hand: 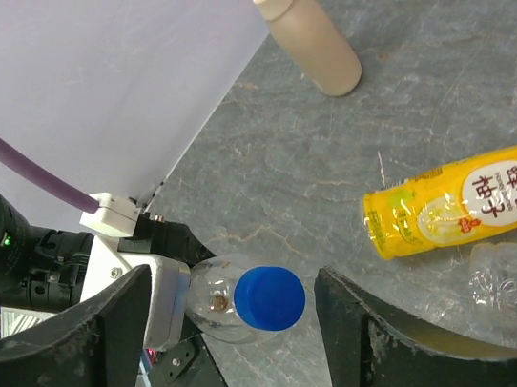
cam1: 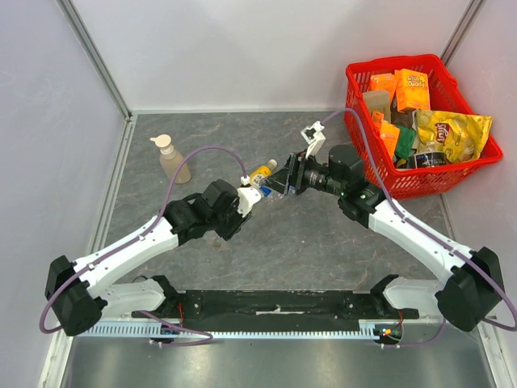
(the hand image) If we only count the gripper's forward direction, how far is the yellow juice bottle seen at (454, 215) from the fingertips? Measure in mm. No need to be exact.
around 117mm
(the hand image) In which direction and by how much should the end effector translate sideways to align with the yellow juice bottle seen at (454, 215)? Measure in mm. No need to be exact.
right by 180mm
